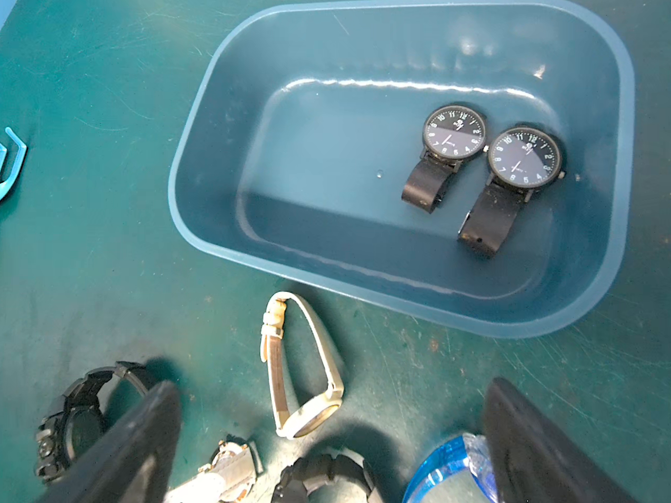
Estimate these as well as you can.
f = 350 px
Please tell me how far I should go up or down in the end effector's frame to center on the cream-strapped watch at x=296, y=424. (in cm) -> The gripper should go 9.9 cm down.
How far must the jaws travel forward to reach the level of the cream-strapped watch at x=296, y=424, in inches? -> About 2.5 in.
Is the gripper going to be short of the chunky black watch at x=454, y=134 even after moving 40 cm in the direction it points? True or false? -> False.
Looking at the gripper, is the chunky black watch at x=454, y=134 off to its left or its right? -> Right for the chunky black watch at x=454, y=134.
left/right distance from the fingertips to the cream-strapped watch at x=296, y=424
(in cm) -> From here, 1.4 cm left.
